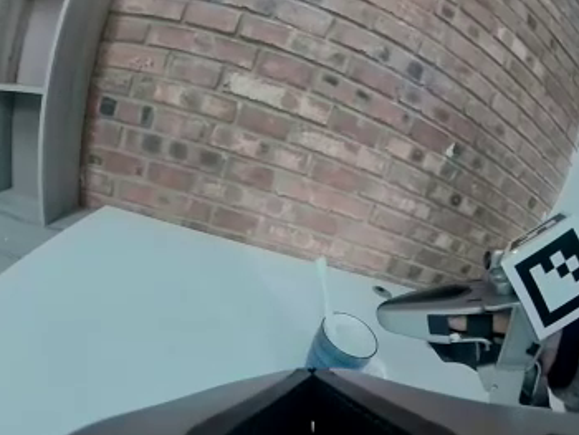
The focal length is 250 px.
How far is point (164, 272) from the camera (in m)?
0.401
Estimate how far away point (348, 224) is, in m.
0.609
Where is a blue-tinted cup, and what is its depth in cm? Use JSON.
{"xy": [354, 344], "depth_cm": 28.0}
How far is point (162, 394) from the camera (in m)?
0.231
